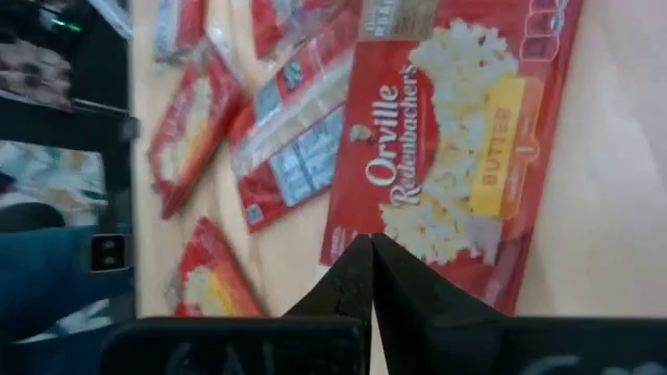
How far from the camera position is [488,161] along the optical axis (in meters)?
0.153

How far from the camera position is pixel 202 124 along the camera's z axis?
0.999 feet

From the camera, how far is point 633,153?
0.130 meters

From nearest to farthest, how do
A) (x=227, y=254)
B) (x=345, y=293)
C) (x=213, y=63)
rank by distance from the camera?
(x=345, y=293), (x=227, y=254), (x=213, y=63)

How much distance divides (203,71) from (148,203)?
0.179 m

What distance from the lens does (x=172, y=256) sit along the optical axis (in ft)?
1.138

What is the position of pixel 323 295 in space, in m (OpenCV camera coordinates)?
(-0.002, 0.021, 0.065)

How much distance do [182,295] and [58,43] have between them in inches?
23.84

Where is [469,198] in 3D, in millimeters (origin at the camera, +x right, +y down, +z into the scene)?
(63, 4, 157)

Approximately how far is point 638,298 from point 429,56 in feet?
0.442

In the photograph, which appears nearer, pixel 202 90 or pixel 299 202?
pixel 299 202

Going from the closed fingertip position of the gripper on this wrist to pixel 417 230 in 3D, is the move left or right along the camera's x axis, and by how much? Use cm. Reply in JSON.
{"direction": "right", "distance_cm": 3.2}

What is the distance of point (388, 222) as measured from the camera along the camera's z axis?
180mm

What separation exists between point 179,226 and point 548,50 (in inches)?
13.15

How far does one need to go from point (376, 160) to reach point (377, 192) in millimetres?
17

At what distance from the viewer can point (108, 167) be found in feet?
6.830

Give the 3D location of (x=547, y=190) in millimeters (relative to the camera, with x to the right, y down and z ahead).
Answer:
(94, 0, 147)

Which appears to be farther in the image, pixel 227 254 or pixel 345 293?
pixel 227 254

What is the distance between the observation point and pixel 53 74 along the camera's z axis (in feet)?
6.588

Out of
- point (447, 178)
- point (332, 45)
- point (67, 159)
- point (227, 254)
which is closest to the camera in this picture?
point (447, 178)

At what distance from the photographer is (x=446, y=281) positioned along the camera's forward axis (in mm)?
71

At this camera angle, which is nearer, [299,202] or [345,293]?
[345,293]

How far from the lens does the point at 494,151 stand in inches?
5.97

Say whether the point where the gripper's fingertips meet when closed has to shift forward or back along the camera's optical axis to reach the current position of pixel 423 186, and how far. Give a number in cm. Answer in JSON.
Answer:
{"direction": "forward", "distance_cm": 6.1}

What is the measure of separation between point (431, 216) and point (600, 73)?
0.302ft

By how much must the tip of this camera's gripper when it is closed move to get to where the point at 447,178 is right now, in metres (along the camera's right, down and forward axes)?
(0.045, -0.024, 0.055)

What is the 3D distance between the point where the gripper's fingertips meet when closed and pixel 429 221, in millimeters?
70
